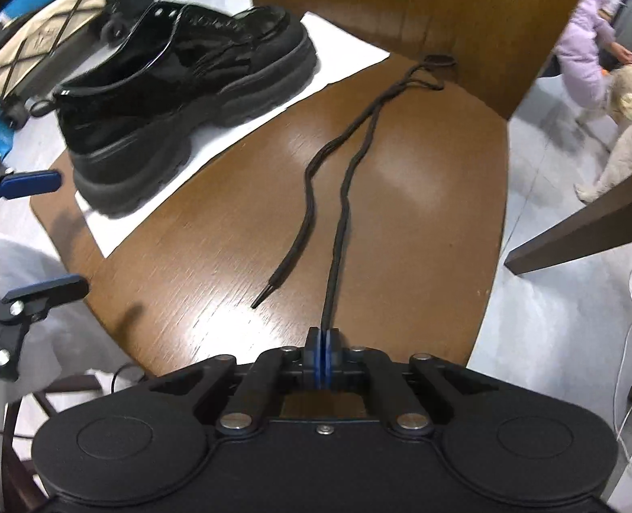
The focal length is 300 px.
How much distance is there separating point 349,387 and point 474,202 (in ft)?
0.64

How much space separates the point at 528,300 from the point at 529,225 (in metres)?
0.22

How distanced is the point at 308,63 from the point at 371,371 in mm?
271

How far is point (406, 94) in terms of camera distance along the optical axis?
261 mm

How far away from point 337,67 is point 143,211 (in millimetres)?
237

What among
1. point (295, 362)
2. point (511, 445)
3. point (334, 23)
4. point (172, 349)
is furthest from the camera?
point (334, 23)

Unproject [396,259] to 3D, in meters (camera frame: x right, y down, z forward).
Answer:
(0.055, 0.002, 0.199)

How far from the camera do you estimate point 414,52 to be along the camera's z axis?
10.84 inches

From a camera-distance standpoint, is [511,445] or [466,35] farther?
[466,35]

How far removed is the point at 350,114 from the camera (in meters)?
0.25

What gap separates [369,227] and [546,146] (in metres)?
1.08

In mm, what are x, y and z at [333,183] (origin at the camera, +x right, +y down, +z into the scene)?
(13, -54, 218)

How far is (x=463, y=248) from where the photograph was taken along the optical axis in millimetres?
206

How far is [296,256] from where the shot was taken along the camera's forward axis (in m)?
0.20

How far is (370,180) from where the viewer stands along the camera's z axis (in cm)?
22.0

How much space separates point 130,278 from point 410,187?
21.8 centimetres

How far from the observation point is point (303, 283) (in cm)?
19.0

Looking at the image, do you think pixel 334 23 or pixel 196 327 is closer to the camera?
pixel 196 327

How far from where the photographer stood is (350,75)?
270mm

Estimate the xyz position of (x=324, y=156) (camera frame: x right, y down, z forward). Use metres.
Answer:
(0.006, -0.079, 0.228)

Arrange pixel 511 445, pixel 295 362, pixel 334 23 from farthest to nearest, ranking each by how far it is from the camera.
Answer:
pixel 334 23
pixel 295 362
pixel 511 445

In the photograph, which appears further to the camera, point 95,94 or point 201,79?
point 201,79

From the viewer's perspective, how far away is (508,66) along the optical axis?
0.21 m
